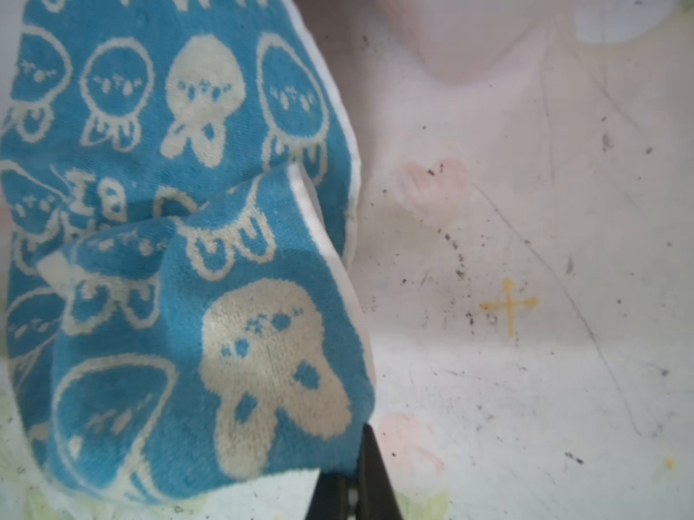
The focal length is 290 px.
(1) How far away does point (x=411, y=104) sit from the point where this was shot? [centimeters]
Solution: 14.8 cm.
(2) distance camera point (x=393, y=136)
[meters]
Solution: 0.151 m.
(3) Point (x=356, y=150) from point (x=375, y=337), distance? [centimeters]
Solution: 8.8 cm.
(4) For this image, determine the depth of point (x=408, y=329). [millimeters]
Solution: 149 mm.
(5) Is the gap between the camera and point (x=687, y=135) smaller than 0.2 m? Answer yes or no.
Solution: Yes.
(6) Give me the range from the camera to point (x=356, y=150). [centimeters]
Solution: 13.8 cm.
